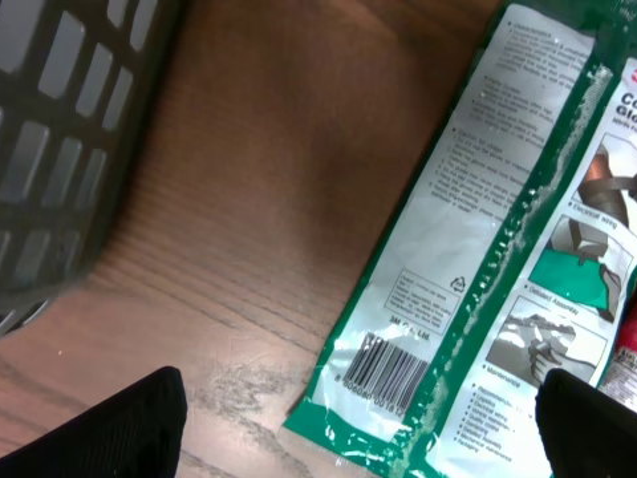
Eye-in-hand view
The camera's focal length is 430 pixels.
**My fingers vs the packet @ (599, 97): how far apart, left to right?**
12.5 centimetres right

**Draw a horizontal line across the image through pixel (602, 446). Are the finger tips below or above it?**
above

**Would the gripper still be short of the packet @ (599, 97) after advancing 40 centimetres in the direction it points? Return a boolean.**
false

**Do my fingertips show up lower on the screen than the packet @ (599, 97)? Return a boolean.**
true

